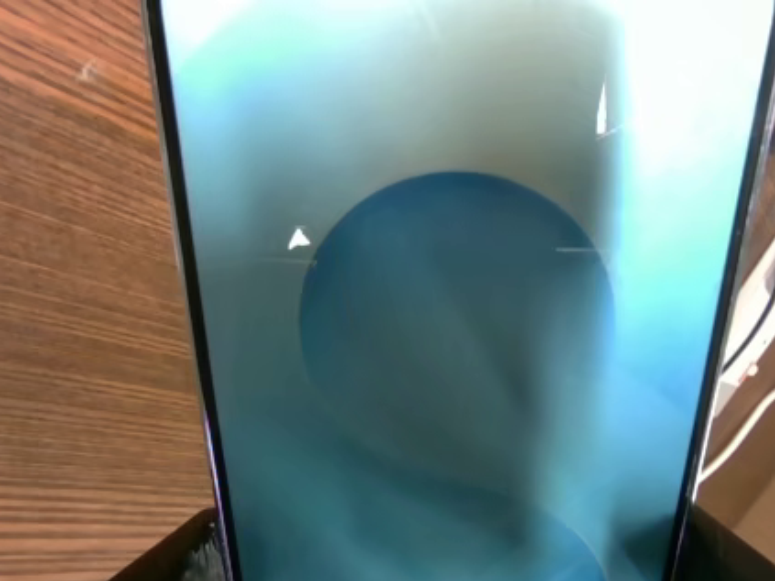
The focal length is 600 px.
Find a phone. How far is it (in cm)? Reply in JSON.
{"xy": [462, 165], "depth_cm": 7.1}
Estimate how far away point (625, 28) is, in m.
0.066
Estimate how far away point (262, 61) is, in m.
0.067
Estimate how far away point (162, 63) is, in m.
0.067
